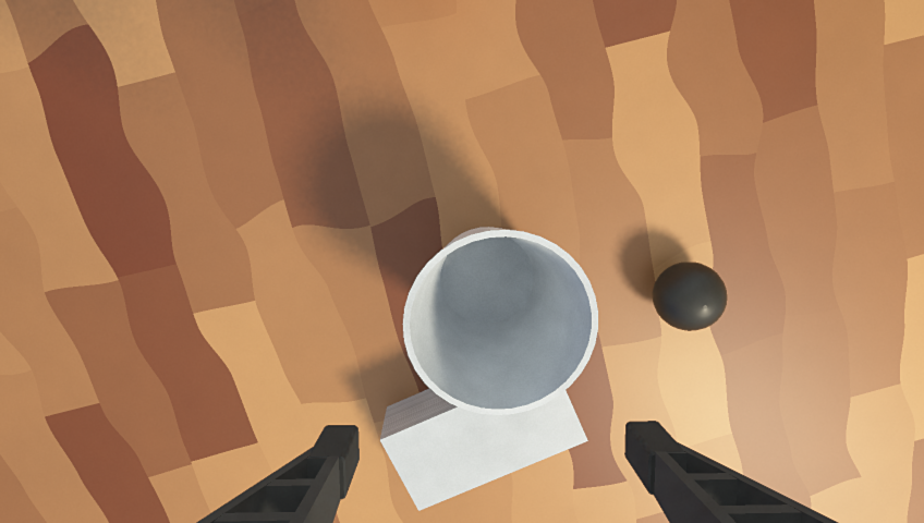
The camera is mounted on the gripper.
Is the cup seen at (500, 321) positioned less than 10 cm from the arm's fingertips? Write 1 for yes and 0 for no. 0
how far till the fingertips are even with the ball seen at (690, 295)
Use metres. Looks like 0.139 m.
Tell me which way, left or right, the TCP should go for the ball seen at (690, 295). Right, as far as I can tell.
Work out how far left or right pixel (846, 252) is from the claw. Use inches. For pixel (846, 252): 9.0 in to the right.
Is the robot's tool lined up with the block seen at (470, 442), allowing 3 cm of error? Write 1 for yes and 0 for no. 0
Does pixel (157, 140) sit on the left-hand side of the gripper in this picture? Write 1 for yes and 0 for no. 1
